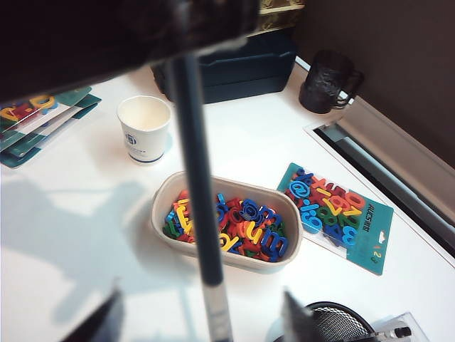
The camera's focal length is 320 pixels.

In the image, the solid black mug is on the right.
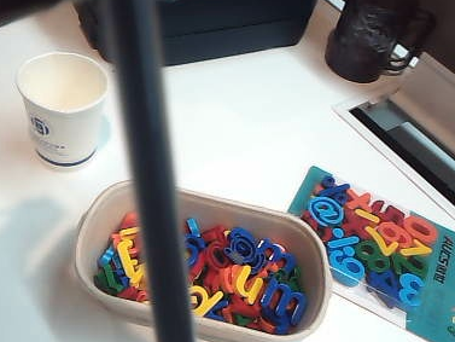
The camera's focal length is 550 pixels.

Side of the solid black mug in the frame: right.
